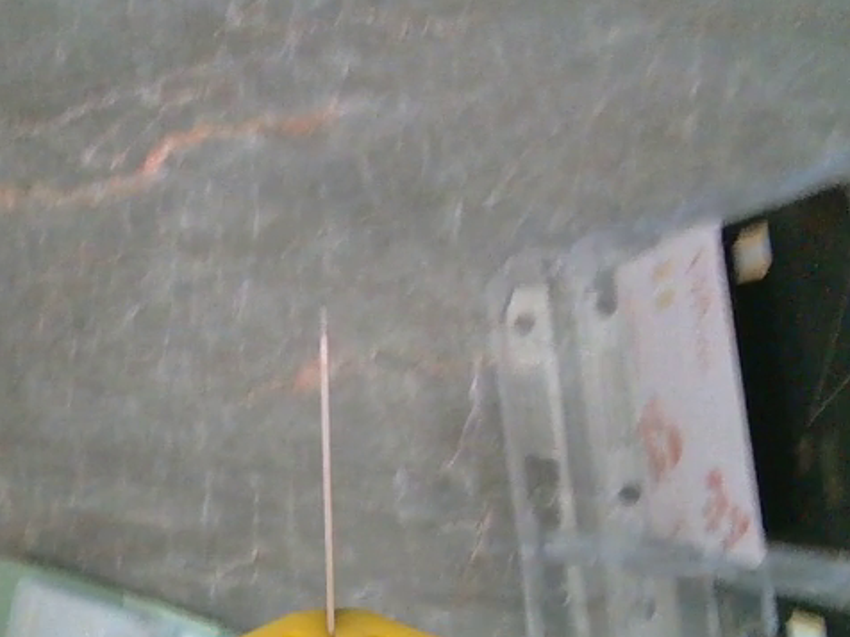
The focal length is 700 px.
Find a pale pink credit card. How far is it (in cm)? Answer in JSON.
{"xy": [691, 429], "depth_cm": 19.3}
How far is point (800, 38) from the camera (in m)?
0.238
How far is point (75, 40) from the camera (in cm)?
30.1
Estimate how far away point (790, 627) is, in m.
0.172
